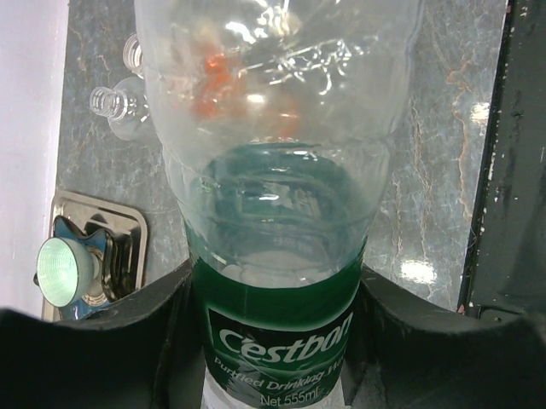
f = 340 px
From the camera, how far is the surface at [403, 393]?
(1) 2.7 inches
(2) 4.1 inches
1
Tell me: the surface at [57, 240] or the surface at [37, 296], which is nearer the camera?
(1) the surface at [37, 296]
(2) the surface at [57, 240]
2
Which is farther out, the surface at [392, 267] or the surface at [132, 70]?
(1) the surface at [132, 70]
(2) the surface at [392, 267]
2
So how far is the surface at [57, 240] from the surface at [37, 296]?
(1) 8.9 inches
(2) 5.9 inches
1
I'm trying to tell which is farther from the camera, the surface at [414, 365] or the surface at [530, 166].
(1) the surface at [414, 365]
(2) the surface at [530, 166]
2
